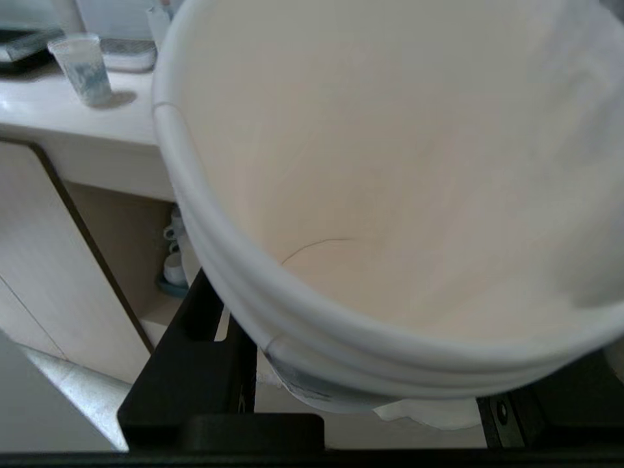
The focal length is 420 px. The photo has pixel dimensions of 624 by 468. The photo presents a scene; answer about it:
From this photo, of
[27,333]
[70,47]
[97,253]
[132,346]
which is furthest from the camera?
[27,333]

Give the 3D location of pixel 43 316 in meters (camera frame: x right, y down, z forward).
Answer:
(-0.747, 0.230, 1.179)

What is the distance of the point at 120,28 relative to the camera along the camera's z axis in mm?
858

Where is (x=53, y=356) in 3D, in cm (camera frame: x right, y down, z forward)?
(-86.0, 40.8, 141.1)

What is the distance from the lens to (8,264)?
1022 millimetres

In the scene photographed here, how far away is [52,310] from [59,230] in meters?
0.409

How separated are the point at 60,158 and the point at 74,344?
757 millimetres

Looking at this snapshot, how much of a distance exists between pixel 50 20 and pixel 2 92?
0.626 ft

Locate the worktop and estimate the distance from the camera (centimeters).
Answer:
(0, 103), 73.8 centimeters

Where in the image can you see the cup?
(396,195)

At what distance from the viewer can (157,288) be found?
1041 mm

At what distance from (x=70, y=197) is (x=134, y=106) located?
0.216 meters

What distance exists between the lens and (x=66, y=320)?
1129mm

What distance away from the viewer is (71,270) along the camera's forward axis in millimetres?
918

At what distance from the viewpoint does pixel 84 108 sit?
69.4 centimetres

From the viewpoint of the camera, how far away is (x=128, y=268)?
936mm

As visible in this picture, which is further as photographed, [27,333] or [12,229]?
[27,333]

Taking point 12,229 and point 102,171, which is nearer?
point 102,171

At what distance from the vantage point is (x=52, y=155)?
0.693 meters
